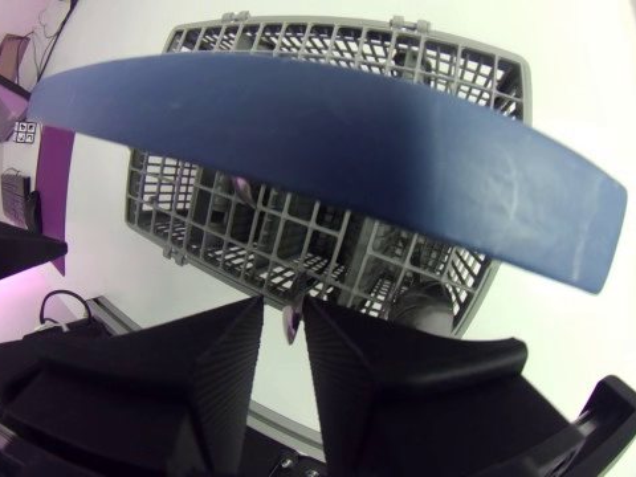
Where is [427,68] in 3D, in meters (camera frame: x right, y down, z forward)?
(0.052, -0.076, 0.115)

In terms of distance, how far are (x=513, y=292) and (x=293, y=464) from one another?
26.6 cm

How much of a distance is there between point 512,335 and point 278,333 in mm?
221

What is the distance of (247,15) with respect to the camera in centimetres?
13.2

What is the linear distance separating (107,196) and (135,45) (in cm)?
24.2

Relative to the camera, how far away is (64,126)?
46 millimetres

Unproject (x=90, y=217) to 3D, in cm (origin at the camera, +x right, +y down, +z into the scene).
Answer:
(-37.5, -3.0, 39.6)

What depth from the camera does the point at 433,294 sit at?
11.4cm

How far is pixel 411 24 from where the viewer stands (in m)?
0.107

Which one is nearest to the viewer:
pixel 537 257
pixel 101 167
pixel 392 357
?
pixel 537 257

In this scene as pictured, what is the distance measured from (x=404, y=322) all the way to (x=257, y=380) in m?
0.252

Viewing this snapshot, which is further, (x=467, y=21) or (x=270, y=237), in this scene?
(x=467, y=21)

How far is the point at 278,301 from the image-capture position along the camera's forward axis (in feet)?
0.478

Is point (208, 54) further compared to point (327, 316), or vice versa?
point (327, 316)

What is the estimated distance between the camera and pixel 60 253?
150 millimetres

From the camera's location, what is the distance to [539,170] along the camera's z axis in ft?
0.091

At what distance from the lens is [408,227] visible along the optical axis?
32 millimetres
